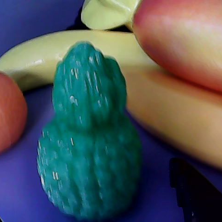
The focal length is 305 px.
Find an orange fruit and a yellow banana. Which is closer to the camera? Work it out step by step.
Orange fruit: at (0, 111), depth ≈ 16.2 cm
Yellow banana: at (192, 125), depth ≈ 13.6 cm
Depths: 13.6 < 16.2
Answer: yellow banana
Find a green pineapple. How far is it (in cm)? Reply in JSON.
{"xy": [88, 143], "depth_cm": 10.4}
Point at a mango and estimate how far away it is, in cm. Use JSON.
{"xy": [211, 45], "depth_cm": 13.0}
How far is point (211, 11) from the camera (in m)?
0.130
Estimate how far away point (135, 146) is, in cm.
11.5
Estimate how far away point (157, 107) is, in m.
0.149
